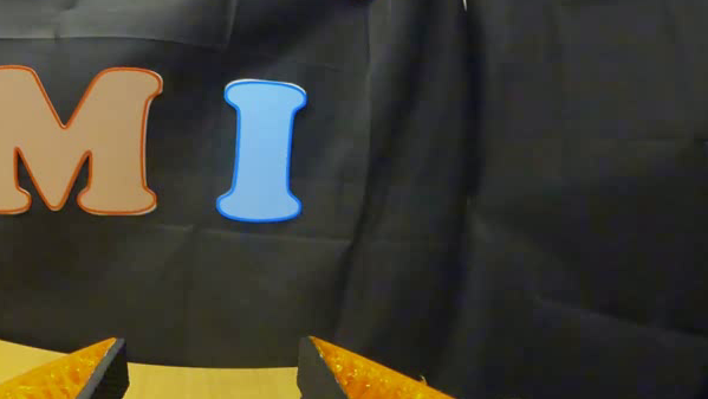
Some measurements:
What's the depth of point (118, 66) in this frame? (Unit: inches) 22.3 in
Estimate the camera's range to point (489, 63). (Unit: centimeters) 88.3 cm
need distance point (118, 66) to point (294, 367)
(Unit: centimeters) 76.2 cm
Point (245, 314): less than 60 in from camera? yep
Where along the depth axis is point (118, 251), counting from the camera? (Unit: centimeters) 58.8 cm
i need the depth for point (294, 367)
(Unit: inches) 29.6 in
